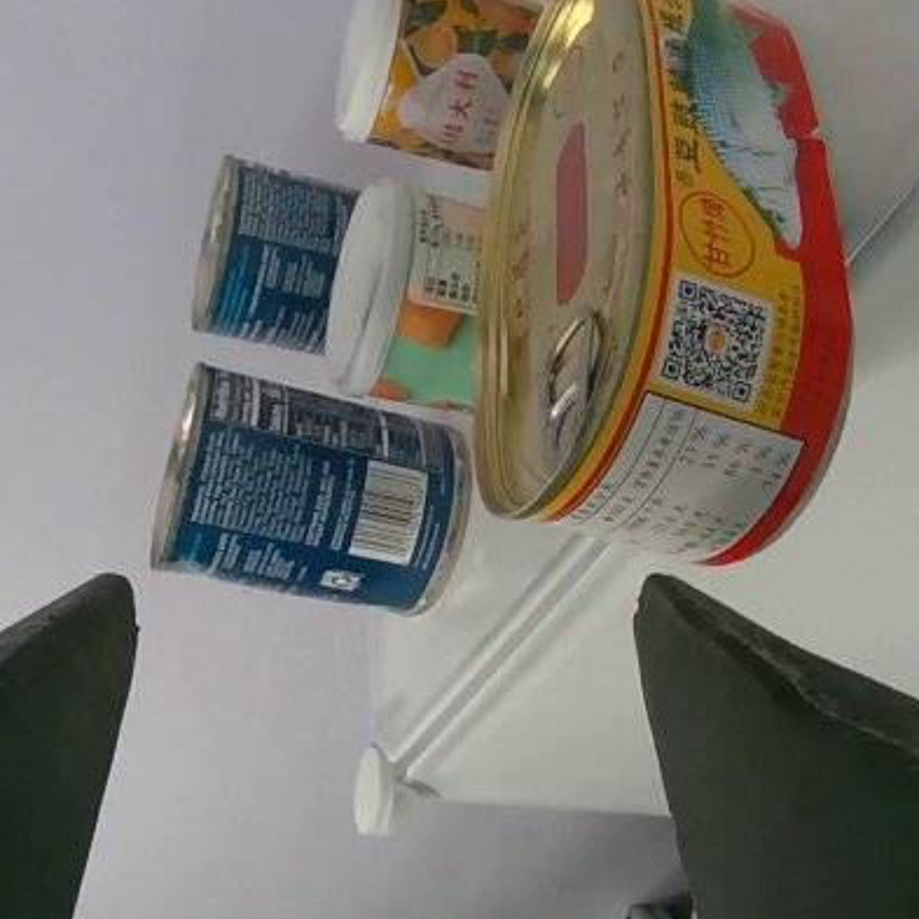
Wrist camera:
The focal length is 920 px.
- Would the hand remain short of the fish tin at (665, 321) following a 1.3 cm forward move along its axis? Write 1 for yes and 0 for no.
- 1
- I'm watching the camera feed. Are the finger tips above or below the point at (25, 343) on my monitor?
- below
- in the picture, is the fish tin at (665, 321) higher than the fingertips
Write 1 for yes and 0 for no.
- 1
